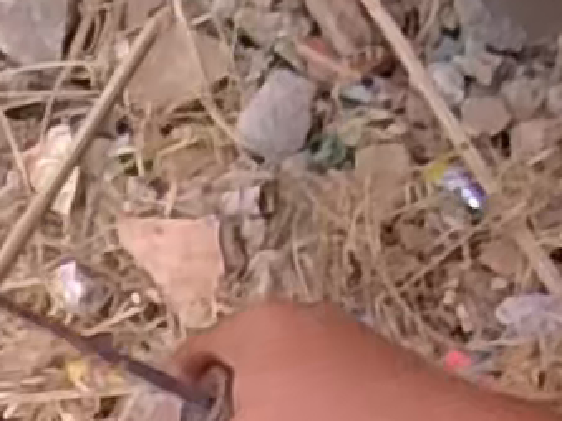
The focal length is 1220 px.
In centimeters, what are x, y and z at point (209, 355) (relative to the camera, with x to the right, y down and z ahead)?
(-2.5, 5.1, 42.6)

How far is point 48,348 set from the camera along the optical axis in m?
0.823

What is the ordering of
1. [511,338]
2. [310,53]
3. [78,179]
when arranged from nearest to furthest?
[511,338]
[78,179]
[310,53]

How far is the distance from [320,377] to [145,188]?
0.530 m

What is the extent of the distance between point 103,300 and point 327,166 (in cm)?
20.3

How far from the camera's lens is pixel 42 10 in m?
0.992

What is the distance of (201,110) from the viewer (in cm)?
96.4

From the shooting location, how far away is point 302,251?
33.75 inches

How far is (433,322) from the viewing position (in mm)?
863

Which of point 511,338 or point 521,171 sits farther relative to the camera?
point 521,171

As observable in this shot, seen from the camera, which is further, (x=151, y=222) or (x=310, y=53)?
(x=310, y=53)

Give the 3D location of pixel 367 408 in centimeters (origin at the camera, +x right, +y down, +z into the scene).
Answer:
(2.7, 6.2, 38.0)

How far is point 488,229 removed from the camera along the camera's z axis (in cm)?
89.4

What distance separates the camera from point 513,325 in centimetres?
81.7

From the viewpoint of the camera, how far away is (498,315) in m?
0.842

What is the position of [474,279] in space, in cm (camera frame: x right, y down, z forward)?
(13.8, 4.9, 88.0)

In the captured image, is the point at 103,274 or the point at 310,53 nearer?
the point at 103,274

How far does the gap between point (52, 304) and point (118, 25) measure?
0.280m

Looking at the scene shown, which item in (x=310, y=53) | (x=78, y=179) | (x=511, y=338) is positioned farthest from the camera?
(x=310, y=53)

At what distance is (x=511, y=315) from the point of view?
2.736ft

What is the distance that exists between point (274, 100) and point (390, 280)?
7.00 inches

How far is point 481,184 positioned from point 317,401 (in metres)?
0.544

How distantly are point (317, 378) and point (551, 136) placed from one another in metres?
0.567
